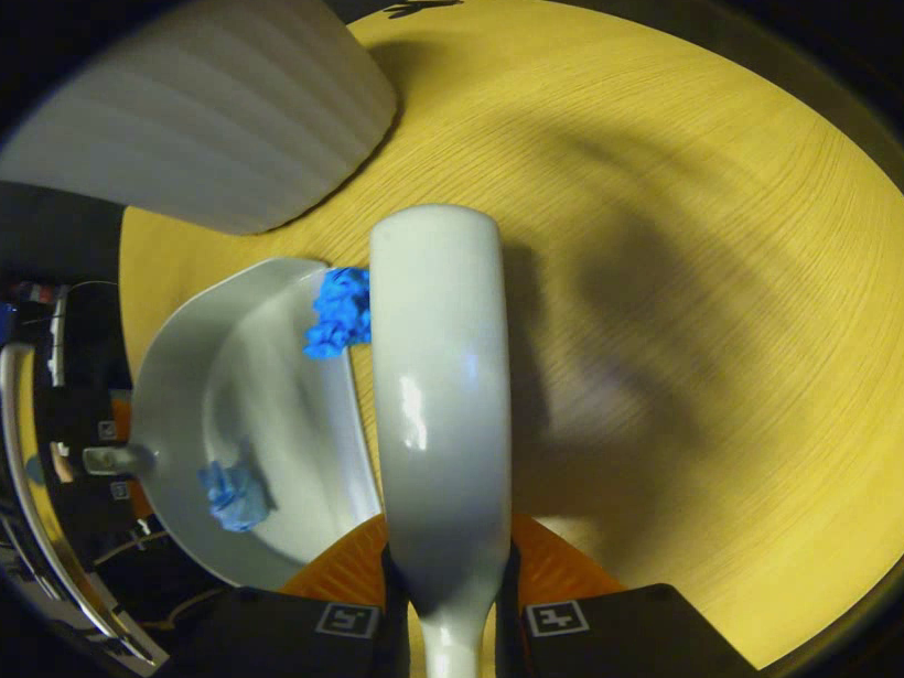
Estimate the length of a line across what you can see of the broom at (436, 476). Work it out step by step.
True span ≈ 3.6 cm
Edges: (382, 479), (511, 473)
Span in pixels = √((511 - 382)² + (479 - 473)²) = 129 px
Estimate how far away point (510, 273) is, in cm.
16.0
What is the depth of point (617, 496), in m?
0.14
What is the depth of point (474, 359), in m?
0.09
